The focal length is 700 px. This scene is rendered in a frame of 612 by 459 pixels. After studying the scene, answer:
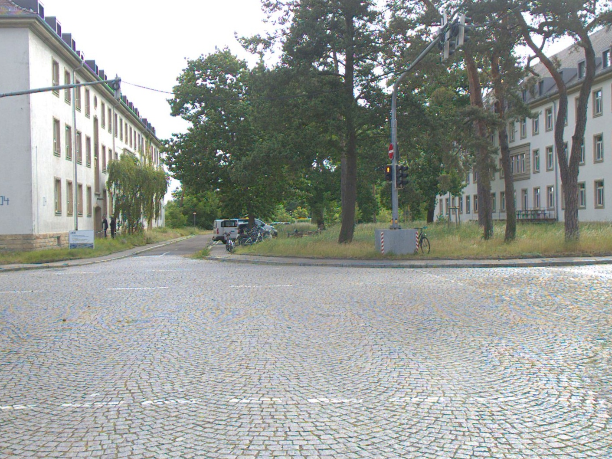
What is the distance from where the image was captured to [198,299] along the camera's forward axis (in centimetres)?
1417

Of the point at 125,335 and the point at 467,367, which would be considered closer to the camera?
the point at 467,367

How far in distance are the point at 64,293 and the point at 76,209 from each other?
32044 millimetres

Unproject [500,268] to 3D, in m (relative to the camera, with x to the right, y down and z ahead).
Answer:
(5.93, 1.12, 21.71)

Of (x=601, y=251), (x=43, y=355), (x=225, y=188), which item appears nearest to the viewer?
(x=43, y=355)

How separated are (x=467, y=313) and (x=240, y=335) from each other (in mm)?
4203

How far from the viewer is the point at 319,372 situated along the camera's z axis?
7.25 meters

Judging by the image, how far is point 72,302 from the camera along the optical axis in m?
14.0

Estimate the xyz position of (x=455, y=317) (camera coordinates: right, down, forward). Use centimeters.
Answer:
(236, 133, 1126)

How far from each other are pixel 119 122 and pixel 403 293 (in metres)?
54.5

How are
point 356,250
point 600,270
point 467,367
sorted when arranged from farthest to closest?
point 356,250
point 600,270
point 467,367

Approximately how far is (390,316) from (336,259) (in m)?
16.0

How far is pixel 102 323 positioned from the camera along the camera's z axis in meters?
10.9

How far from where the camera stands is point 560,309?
41.0 feet

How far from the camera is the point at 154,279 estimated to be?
62.9ft

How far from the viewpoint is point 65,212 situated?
43.5 meters

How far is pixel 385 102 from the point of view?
2971cm

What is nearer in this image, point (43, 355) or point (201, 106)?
point (43, 355)

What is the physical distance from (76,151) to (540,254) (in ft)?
106

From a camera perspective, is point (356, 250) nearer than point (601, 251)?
No

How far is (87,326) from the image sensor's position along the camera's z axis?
10.6 m

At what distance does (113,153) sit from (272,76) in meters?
33.8

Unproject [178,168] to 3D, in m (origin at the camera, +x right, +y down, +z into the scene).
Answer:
(-8.48, -3.89, 46.25)
